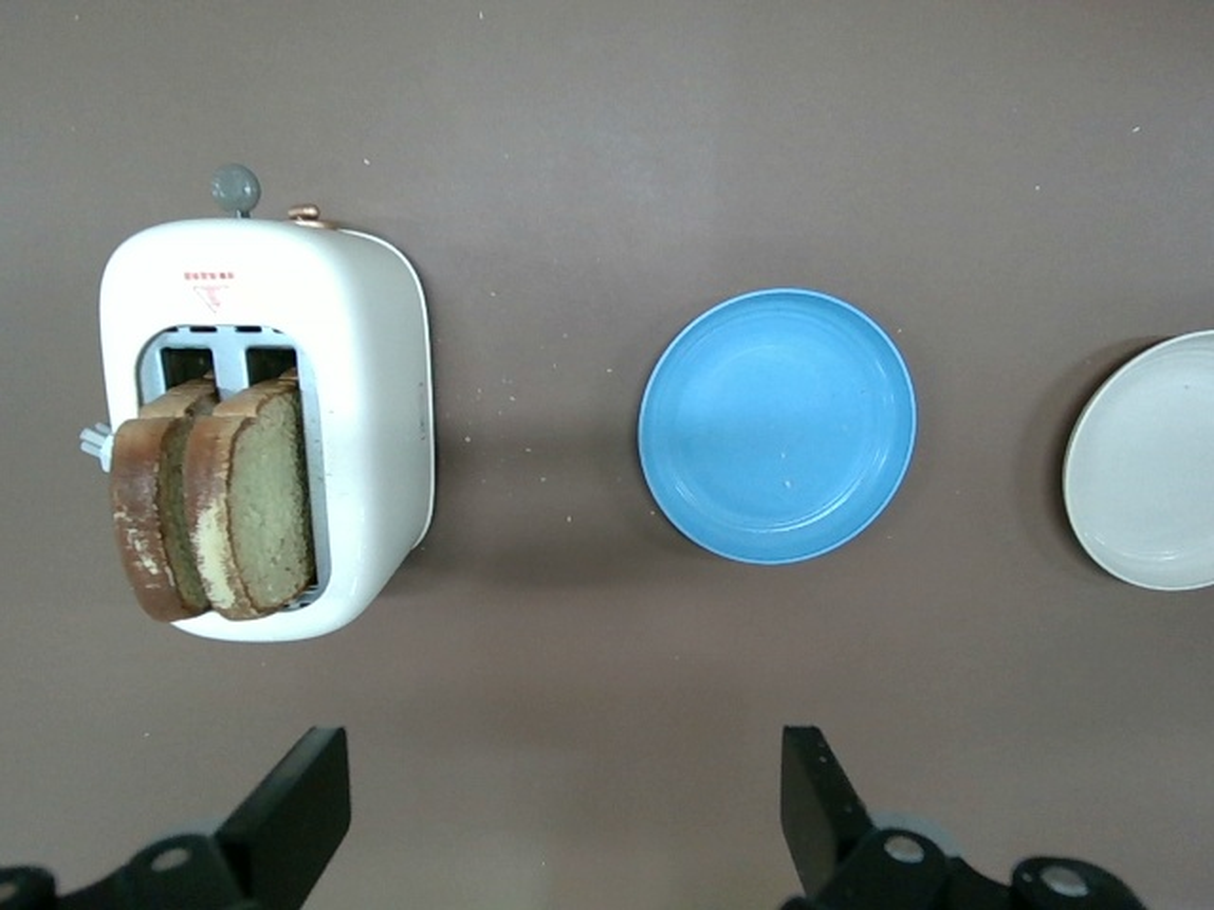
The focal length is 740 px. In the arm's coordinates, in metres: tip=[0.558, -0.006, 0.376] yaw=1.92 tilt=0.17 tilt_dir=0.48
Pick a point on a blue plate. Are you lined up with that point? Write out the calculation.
Blue plate: pixel (778, 427)
Going straight down, the gripper lands at: (586, 413)
Offset right in the image ≈ 0.141 m
Offset up in the image ≈ -0.014 m
Image right, in the arm's axes = (cos(yaw), sin(yaw)) = (cos(1.92), sin(1.92)) = (-0.342, 0.940)
Image up, in the arm's axes = (-sin(yaw), cos(yaw)) = (-0.940, -0.342)
Move = offset right × image right + offset up × image up = 0.141 × (-0.342, 0.940) + (-0.014) × (-0.940, -0.342) = (-0.035, 0.137) m
Goal = tip + move = (0.558, -0.006) + (-0.035, 0.137) = (0.523, 0.131) m
Distance to move = √((-0.035)² + 0.137²) = 0.141 m
Lined up (within 0.02 m)? 0.141 ≥ 0.02, so no
